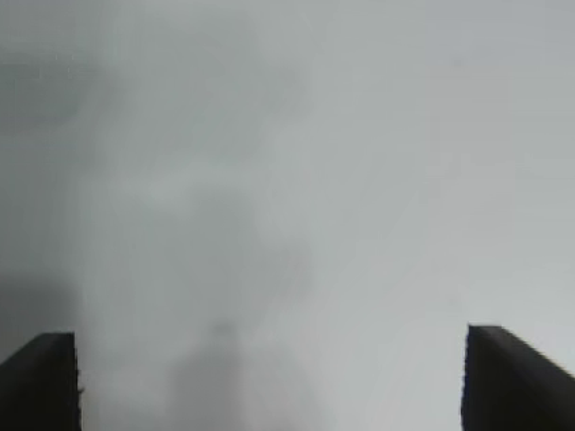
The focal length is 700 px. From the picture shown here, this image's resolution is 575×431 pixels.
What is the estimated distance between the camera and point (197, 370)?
289mm

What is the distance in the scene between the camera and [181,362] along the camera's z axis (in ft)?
0.951

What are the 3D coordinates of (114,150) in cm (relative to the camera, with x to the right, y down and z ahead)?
(-7.9, -3.0, 31.3)

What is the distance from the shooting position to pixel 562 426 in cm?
8.9

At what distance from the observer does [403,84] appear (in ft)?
1.057

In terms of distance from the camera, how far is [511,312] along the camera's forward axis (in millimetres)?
296

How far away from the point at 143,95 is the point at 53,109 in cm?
4.2

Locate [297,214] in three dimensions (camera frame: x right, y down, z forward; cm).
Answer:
(0.4, -0.1, 30.6)

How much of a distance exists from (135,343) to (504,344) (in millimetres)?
209

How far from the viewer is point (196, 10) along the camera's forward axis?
13.02 inches

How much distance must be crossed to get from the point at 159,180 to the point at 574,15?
20.6 centimetres

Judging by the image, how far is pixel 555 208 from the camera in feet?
1.009

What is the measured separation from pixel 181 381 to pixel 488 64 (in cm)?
19.7

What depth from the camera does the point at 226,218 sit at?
1.003 feet

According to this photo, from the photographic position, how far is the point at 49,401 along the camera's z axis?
105 mm

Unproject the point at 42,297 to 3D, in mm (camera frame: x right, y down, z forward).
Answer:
(-105, 35, 297)

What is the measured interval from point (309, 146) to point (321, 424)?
4.71 inches

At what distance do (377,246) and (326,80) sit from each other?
0.266 feet
